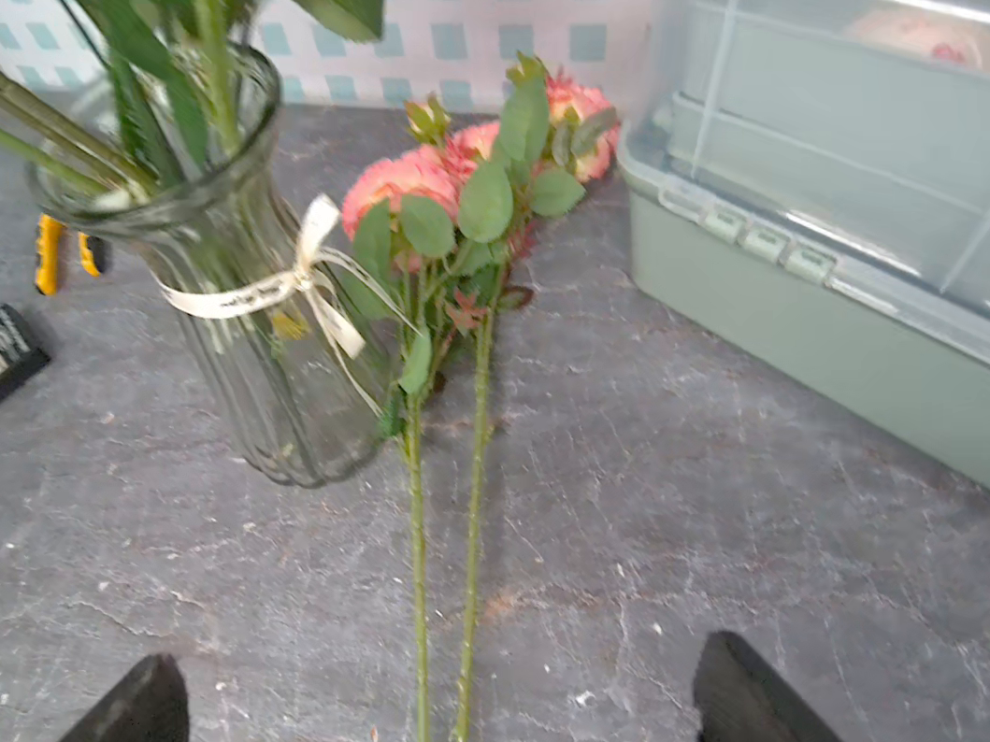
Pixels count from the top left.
**Which direction, right or left, must x grow across the image so that the vase seen at (215, 232) gets a larger x than the long green stem seen at (483, 336)?
(a) right
(b) left**
b

**With only the camera's flash lighting them and equally reflective surfaces, which should I tell someone will look brighter, the long green stem seen at (483, 336) or the vase seen at (215, 232)?
(a) the long green stem
(b) the vase**
b

**Which object has less sideways clearance from the picture's right border, the vase seen at (215, 232) or the long green stem seen at (483, 336)?
(a) the vase
(b) the long green stem**
b

**Sideways bump of the ribbon seen at (209, 306) with the gripper: leading edge is left or right, camera view?
(a) right
(b) left**
b

